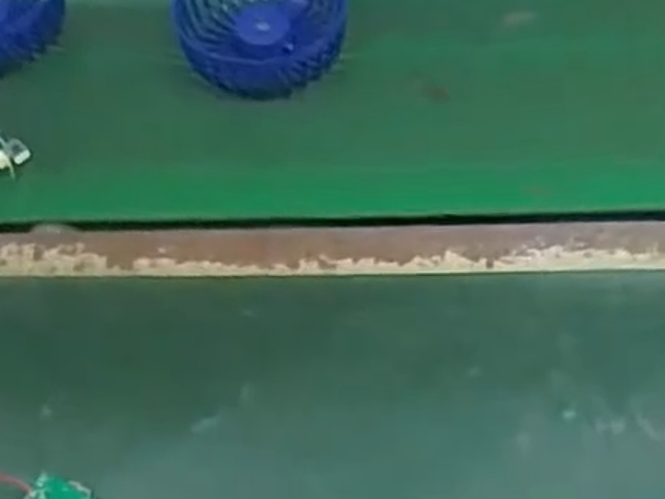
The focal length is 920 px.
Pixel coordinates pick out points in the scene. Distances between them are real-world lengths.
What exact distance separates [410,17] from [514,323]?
0.192 m

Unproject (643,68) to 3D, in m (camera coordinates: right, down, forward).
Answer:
(0.163, -0.095, 0.489)

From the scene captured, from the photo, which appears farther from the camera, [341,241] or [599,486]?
[341,241]

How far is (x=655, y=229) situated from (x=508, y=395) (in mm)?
107

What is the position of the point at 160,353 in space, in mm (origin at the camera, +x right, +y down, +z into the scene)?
(-72, 44, 387)

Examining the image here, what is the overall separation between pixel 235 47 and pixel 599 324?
0.741ft

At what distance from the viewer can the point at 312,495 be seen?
351 millimetres

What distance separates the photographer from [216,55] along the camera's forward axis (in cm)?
46.8

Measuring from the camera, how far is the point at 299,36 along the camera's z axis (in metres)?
0.477

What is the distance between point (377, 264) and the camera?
409 mm

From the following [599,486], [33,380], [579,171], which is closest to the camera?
[599,486]

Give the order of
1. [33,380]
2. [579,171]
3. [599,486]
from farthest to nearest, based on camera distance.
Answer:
[579,171] → [33,380] → [599,486]

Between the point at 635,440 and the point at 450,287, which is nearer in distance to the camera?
the point at 635,440

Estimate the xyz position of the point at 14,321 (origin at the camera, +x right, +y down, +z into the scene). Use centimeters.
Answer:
(-13.8, 3.1, 39.8)

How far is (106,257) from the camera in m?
0.415

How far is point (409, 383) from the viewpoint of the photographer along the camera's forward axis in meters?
0.376

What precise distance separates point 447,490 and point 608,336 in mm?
93

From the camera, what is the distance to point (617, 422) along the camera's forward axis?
14.20 inches

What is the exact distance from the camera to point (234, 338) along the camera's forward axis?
1.277 ft

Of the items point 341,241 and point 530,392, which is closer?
point 530,392

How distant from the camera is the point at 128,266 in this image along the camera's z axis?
1.353 ft

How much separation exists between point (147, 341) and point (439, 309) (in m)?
0.125
